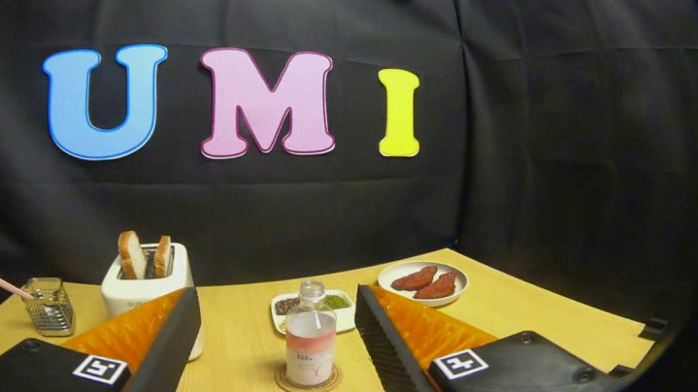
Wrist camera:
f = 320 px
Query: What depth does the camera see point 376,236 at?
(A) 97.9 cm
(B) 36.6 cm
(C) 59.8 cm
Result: (A)
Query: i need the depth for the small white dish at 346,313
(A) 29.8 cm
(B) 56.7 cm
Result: (B)
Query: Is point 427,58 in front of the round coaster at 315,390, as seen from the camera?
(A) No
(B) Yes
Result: (A)
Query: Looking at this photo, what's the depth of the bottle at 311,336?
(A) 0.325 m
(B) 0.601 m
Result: (A)
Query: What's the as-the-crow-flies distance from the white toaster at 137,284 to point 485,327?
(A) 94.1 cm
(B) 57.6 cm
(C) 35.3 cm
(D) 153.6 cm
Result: (B)
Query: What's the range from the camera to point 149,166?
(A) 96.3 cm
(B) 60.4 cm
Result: (B)
